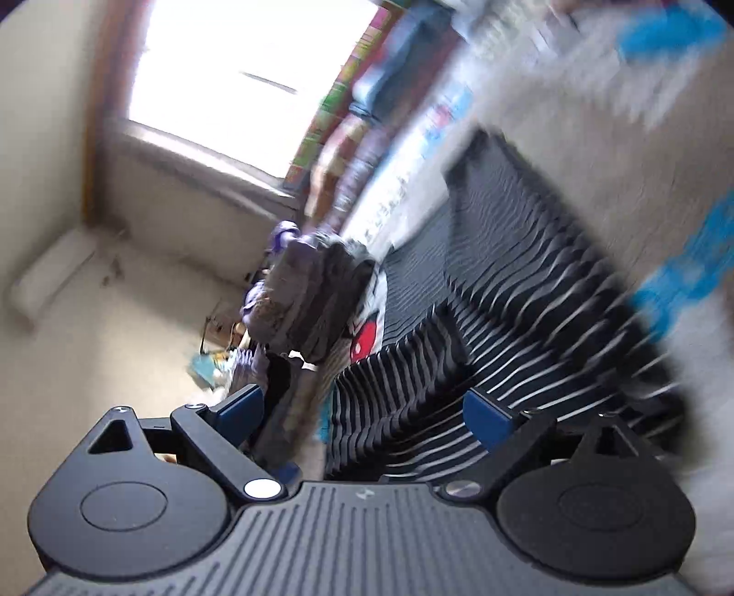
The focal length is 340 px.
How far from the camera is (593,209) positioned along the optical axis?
177mm

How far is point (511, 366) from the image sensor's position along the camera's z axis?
19.2 cm

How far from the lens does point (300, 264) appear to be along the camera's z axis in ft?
1.944

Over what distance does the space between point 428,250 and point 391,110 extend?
99.8 centimetres

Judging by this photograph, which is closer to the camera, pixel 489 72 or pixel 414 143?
pixel 489 72

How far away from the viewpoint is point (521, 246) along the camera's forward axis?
20.6 centimetres

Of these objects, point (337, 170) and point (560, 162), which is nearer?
point (560, 162)

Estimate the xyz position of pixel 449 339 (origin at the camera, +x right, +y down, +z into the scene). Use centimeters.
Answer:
(6.7, 2.3, 25.9)

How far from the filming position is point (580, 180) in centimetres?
19.6

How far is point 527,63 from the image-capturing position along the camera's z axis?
335 mm

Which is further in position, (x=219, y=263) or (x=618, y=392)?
(x=219, y=263)

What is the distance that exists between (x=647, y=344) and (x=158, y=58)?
245.8 centimetres

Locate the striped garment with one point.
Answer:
(527, 275)

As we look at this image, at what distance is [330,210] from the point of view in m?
1.509

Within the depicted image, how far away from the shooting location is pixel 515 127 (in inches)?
12.48

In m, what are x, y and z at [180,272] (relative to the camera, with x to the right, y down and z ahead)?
(-1.366, -0.273, 2.292)

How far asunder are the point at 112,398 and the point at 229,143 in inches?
65.96

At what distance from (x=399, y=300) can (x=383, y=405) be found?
0.152 metres
